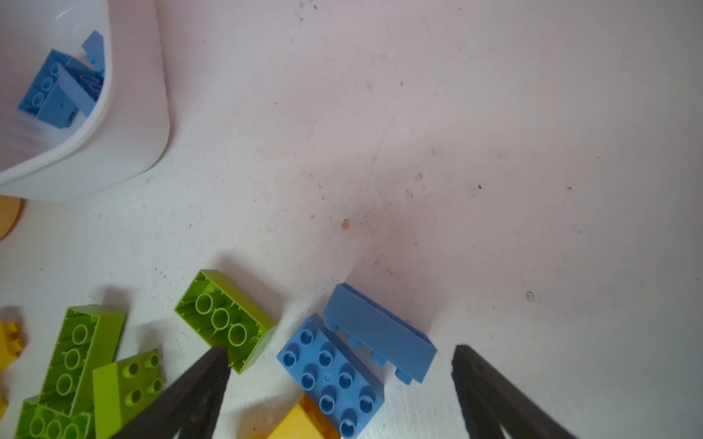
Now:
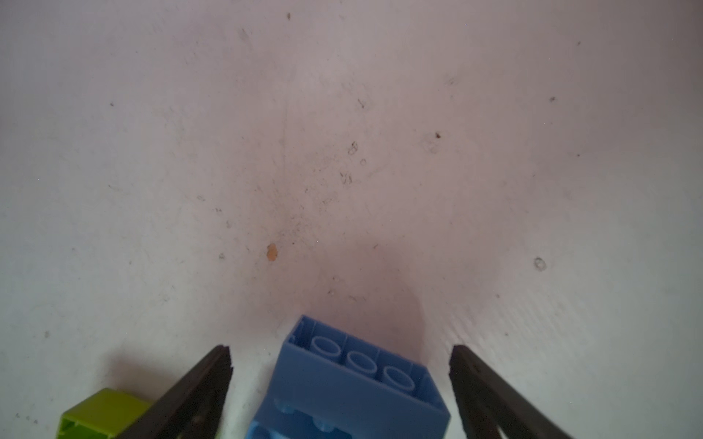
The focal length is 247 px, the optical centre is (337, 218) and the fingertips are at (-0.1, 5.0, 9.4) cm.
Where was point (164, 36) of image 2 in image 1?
[320, 73]
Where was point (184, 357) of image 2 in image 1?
[268, 271]
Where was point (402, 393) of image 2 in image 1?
[411, 332]
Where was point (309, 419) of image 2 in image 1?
[346, 336]
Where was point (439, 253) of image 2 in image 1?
[459, 264]
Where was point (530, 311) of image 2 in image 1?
[514, 326]
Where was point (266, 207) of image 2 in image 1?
[350, 195]
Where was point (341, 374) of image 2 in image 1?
[375, 308]
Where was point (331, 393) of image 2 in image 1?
[365, 318]
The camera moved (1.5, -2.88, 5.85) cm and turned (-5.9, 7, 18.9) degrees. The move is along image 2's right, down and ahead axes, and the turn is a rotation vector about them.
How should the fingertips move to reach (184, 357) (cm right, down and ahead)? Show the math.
In image 1: (268, 271)
Lens distortion: small
Corrected for the turn = (268, 271) rotated by (5.9, -7, -18.9) degrees = (254, 271)
Disparity in y = 271 - 357 = -86 px
Pixels from centre = 271 - 218 = 53 px
Depth = (focal length * move down - pixels from centre * move ahead) / disparity = (247 * (-2.88) - 53 * 5.85) / (-86) = (-711.36 - 310.05) / (-86) = -1021.41 / (-86) = 11.9 cm
Right of the camera: about -7.4 cm
Down from the camera: about 6.3 cm
From the fingertips = (right, down, depth) - fingertips = (-7.4, 6.3, 11.9) - (-0.1, 5.0, 9.4) = (-7.3, 1.3, 2.5) cm
Between the fingers? no
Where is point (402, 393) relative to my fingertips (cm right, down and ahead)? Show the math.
In image 1: (411, 332)
Lens distortion: small
Corrected for the turn = (411, 332) rotated by (5.9, -7, -18.9) degrees = (404, 277)
Disparity in y = 277 - 393 = -116 px
Pixels from centre = 277 - 218 = 59 px
Depth = (focal length * move down - pixels from centre * move ahead) / disparity = (247 * (-2.88) - 59 * 5.85) / (-116) = (-711.36 - 345.15) / (-116) = -1056.51 / (-116) = 9.1 cm
Right of the camera: about 2.4 cm
Down from the camera: about 6.1 cm
From the fingertips = (right, down, depth) - fingertips = (2.4, 6.1, 9.1) - (-0.1, 5.0, 9.4) = (2.5, 1.1, -0.3) cm
Between the fingers? maybe
